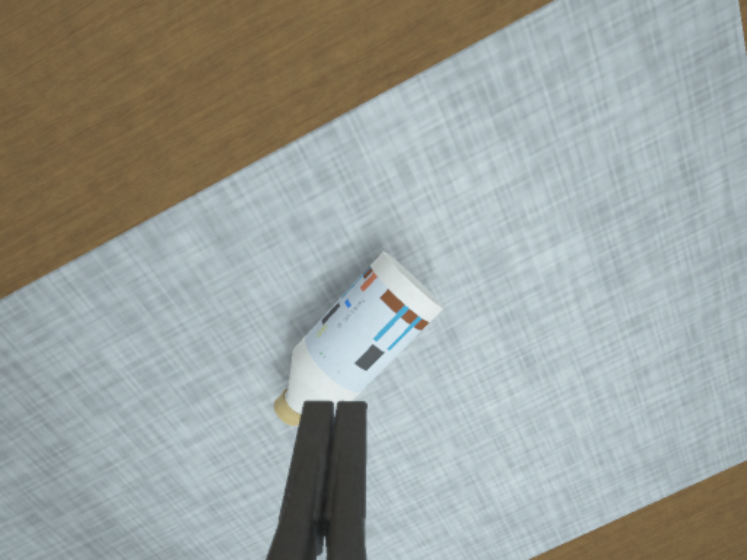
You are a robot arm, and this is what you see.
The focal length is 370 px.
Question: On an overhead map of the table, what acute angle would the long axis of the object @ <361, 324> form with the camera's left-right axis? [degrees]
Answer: About 47 deg

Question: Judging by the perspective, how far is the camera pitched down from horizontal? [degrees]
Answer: About 73 deg

